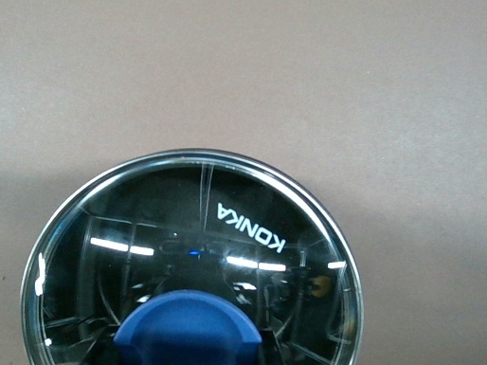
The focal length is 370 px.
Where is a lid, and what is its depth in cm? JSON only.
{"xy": [210, 222], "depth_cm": 18.8}
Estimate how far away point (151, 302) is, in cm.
13.7
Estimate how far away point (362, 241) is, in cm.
26.6
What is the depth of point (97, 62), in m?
0.250
